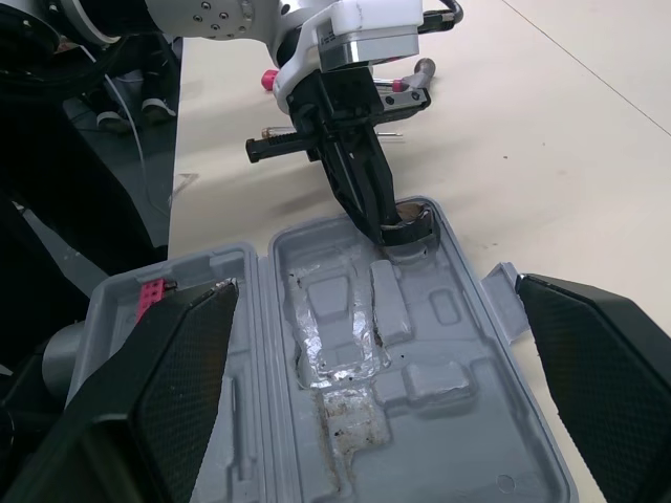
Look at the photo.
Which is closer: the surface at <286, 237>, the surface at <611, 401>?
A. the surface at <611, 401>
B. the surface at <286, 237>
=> A
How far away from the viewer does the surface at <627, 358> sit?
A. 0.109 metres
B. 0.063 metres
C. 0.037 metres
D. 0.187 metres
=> B
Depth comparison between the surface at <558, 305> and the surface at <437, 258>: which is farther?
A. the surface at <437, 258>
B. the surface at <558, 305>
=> A
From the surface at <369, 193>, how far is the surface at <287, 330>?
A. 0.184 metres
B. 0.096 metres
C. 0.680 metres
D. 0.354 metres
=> B
